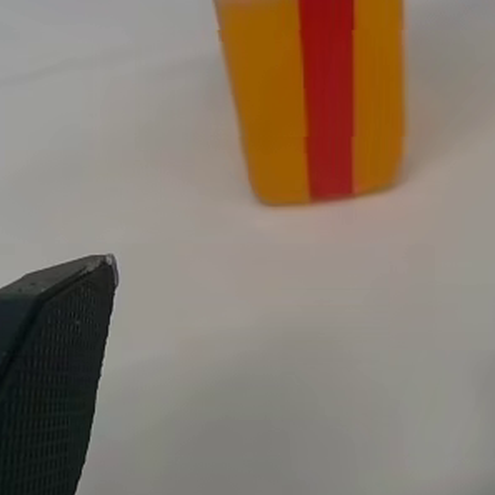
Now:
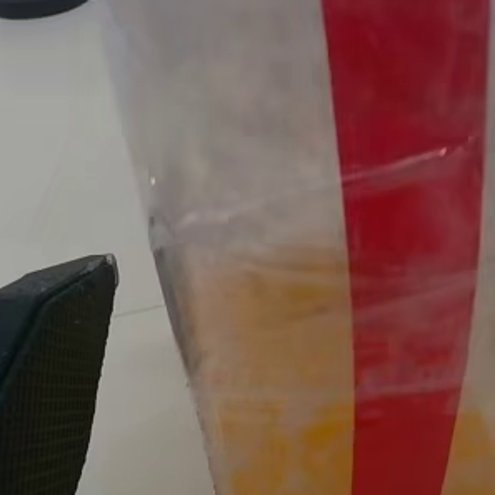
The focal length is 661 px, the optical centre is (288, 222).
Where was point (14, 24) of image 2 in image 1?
out of view
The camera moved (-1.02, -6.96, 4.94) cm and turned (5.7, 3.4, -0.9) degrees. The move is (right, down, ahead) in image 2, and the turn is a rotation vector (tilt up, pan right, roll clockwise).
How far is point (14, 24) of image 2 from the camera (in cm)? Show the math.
Match in image 1: out of view, so can't triangulate
Estimated depth ≈ 38.7 cm
